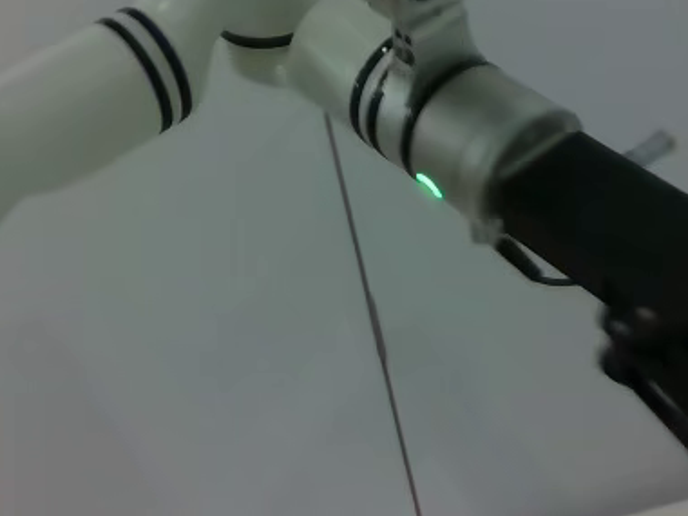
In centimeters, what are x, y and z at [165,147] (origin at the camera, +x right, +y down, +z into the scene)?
(-12.4, -7.7, 75.9)

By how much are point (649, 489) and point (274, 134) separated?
39.0cm

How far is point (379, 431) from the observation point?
31.37 inches

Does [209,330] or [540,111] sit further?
[209,330]

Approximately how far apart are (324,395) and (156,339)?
4.99 inches

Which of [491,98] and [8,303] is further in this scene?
[8,303]

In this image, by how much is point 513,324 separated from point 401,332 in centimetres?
8.5

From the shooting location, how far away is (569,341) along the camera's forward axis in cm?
82.1

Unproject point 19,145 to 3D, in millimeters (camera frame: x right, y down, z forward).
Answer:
(-134, -46, 451)

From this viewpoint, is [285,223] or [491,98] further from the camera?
[285,223]

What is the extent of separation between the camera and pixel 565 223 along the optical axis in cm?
47.3

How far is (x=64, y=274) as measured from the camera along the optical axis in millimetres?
753

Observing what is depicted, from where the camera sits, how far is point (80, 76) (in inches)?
18.50

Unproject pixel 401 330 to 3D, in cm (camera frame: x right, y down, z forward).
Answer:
(4.1, 5.3, 79.6)

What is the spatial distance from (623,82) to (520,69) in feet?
0.26

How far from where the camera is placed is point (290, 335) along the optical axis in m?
0.78

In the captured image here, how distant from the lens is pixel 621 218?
1.529 feet

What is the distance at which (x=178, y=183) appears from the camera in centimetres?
76.2

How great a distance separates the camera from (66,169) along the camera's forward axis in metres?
0.47

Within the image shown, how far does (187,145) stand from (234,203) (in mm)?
52

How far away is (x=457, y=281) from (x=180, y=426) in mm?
225
